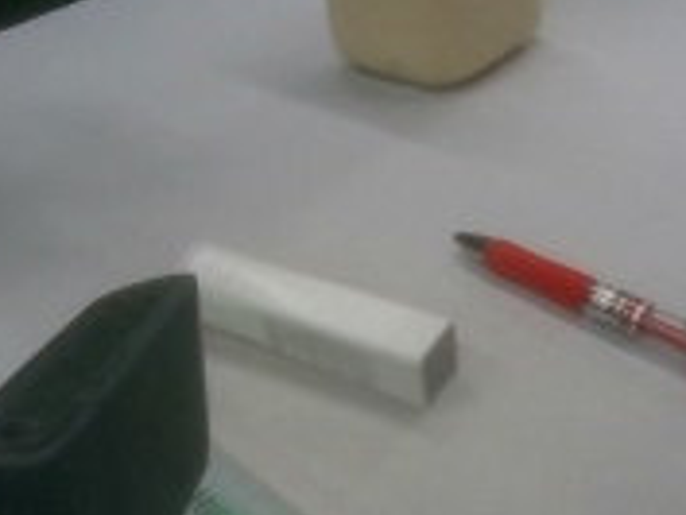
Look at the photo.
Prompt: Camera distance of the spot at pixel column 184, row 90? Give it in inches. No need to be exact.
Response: Approx. 17 inches

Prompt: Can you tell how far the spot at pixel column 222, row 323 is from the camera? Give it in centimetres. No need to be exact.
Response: Approx. 27 centimetres

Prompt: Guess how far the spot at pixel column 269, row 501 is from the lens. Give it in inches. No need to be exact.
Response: Approx. 8 inches

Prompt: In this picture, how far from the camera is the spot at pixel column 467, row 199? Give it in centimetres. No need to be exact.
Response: Approx. 31 centimetres

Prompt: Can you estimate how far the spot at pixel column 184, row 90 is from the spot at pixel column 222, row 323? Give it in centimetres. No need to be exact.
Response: Approx. 19 centimetres

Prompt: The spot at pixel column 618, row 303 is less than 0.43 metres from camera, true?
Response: Yep

